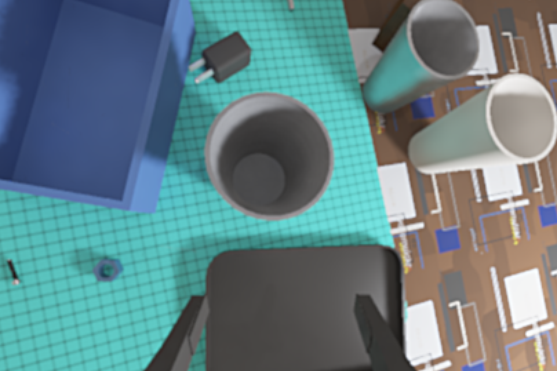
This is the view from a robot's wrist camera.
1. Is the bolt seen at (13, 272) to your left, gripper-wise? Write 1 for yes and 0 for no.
1
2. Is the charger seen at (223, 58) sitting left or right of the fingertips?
Left
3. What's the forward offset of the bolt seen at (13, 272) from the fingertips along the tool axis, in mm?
95 mm
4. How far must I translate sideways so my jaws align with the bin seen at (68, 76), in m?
0.200 m left
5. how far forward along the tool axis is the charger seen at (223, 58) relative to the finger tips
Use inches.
7.8 in
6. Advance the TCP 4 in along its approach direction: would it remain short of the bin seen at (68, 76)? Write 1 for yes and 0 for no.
1
